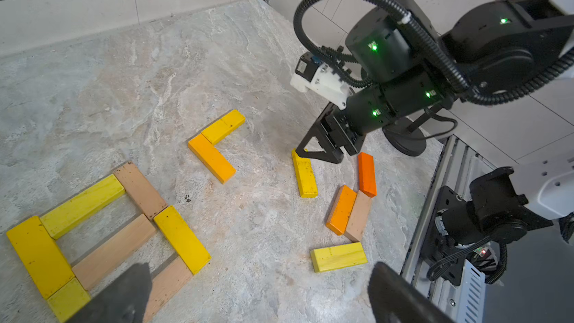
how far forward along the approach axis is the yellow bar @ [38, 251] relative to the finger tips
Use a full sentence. The yellow bar @ [38, 251] lies ahead of the gripper tips, along the gripper axis, by 0.116m.
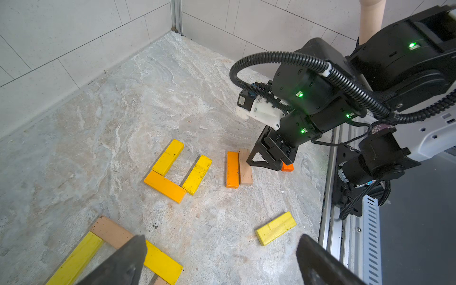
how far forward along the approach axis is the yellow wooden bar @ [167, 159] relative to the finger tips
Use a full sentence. The yellow wooden bar @ [167, 159] lies ahead of the gripper tips, along the gripper axis, by 0.257m.
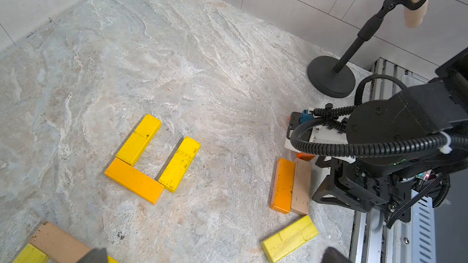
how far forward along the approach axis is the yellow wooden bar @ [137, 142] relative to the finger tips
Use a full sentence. The yellow wooden bar @ [137, 142] lies ahead of the gripper tips, along the gripper axis, by 0.257m.
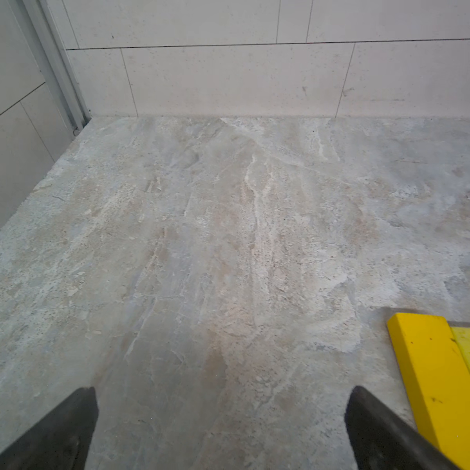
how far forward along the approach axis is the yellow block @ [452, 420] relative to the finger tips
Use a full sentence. The yellow block @ [452, 420] lies ahead of the gripper tips, along the gripper axis, by 0.018m.
